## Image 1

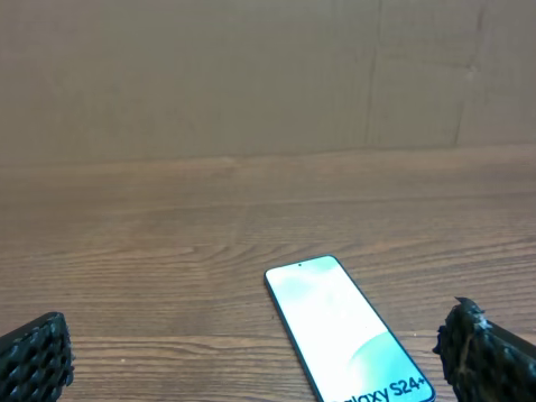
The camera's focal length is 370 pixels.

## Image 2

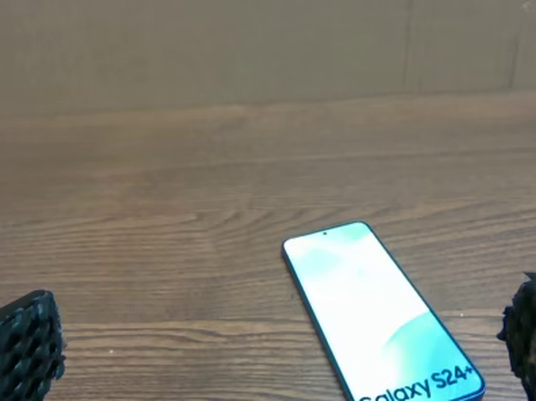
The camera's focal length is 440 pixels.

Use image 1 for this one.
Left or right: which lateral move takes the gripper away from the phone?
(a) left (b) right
a

